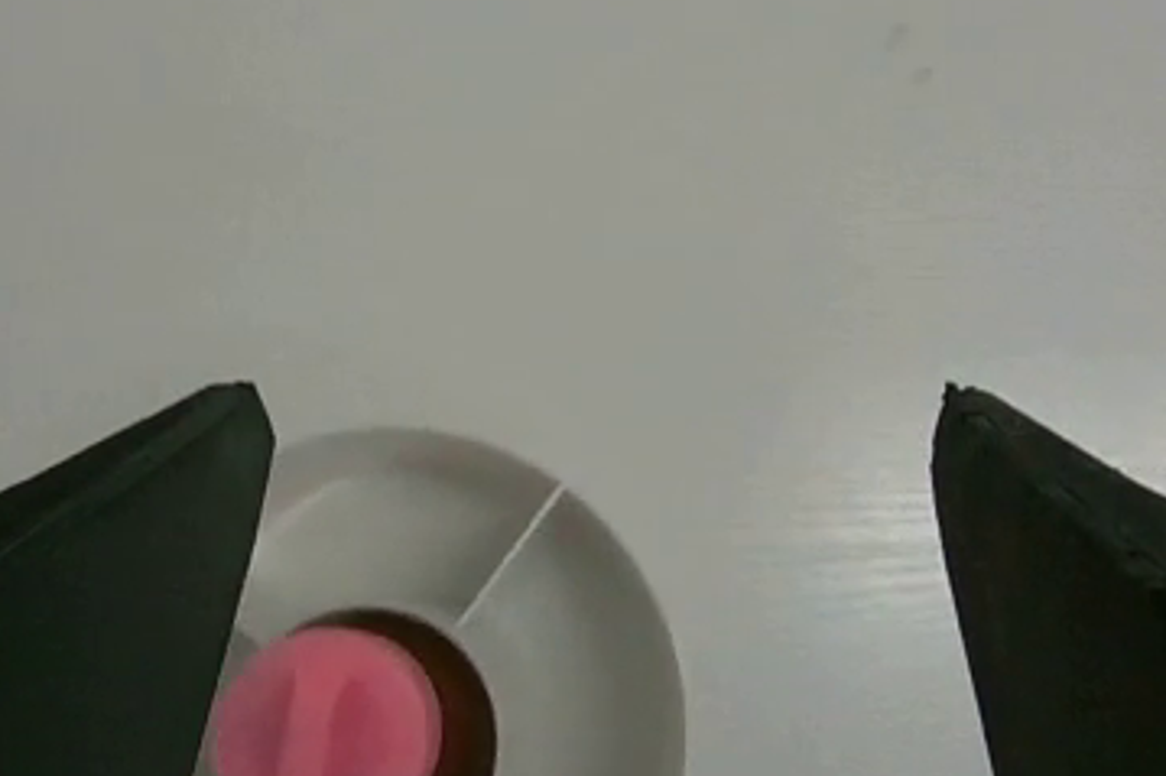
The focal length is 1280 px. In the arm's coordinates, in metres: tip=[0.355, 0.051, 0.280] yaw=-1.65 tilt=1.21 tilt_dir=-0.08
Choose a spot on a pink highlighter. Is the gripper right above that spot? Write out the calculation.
Pink highlighter: pixel (326, 732)
Spot straight below the gripper: (624, 604)
Gap right in the picture ≈ -0.054 m
Gap up in the picture ≈ -0.036 m
Picture right, in the arm's axes = (cos(yaw), sin(yaw)) = (cos(-1.65), sin(-1.65)) = (-0.079, -0.997)
Picture up, in the arm's axes = (-sin(yaw), cos(yaw)) = (0.997, -0.079)
Move = gap right * picture right + gap up * picture up = -0.054 * (-0.079, -0.997) + (-0.036) * (0.997, -0.079) = (-0.032, 0.057) m
Goal = tip + move = (0.355, 0.051) + (-0.032, 0.057) = (0.323, 0.108) m
Length of the move = sqrt((-0.032)^2 + 0.057^2) = 0.065 m
Lined up (within 0.02 m)? 0.065 >= 0.02, so no
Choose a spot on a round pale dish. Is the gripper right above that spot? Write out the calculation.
Round pale dish: pixel (641, 693)
Spot straight below the gripper: (624, 604)
Gap right in the picture ≈ 0.006 m
Gap up in the picture ≈ -0.027 m
Picture right, in the arm's axes = (cos(yaw), sin(yaw)) = (cos(-1.65), sin(-1.65)) = (-0.079, -0.997)
Picture up, in the arm's axes = (-sin(yaw), cos(yaw)) = (0.997, -0.079)
Move = gap right * picture right + gap up * picture up = 0.006 * (-0.079, -0.997) + (-0.027) * (0.997, -0.079) = (-0.027, -0.004) m
Goal = tip + move = (0.355, 0.051) + (-0.027, -0.004) = (0.328, 0.047) m
Length of the move = sqrt((-0.027)^2 + (-0.004)^2) = 0.027 m
Lined up (within 0.02 m)? 0.027 >= 0.02, so no
